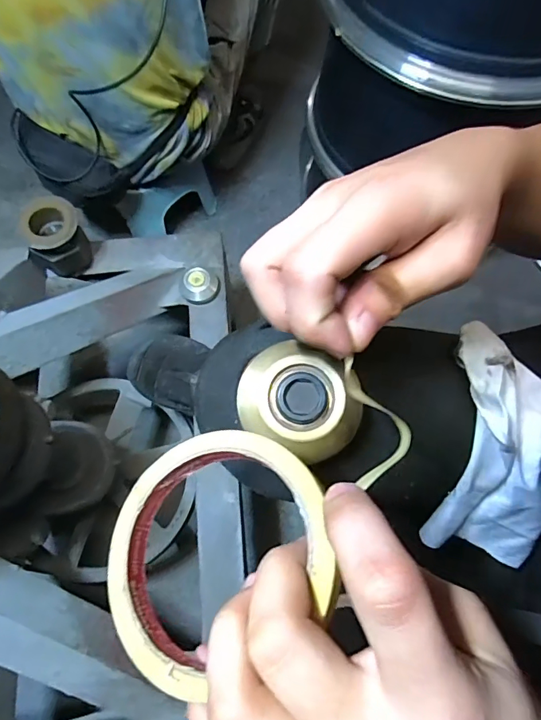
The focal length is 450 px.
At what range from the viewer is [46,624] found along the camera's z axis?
1.638ft

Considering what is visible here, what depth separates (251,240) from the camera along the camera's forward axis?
110.0 centimetres

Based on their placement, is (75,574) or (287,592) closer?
(287,592)

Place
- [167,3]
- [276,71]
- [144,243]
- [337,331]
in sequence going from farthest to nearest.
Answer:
1. [276,71]
2. [144,243]
3. [167,3]
4. [337,331]

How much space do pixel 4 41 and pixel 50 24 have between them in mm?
77

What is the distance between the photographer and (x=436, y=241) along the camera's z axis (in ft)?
0.61

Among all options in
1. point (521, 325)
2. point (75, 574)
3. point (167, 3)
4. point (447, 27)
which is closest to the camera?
point (447, 27)

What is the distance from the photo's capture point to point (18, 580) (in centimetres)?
51.0

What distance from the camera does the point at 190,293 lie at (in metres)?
0.70

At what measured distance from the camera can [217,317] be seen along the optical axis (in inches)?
28.17

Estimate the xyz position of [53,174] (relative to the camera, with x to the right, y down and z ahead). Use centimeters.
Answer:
(-36.9, -31.5, 76.0)

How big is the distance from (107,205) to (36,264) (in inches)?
9.90

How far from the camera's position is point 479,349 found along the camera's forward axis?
283 millimetres

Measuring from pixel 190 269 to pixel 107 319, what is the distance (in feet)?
0.51

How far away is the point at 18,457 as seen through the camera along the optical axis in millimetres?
400

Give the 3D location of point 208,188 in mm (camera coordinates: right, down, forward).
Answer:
(-144, -401, 1046)

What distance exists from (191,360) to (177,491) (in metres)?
0.22

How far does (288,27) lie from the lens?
115.2 cm

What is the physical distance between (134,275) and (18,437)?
385 millimetres

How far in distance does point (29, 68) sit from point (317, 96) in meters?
0.43

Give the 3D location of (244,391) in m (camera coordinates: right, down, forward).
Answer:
(-0.013, 0.017, 0.233)

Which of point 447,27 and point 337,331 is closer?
point 337,331
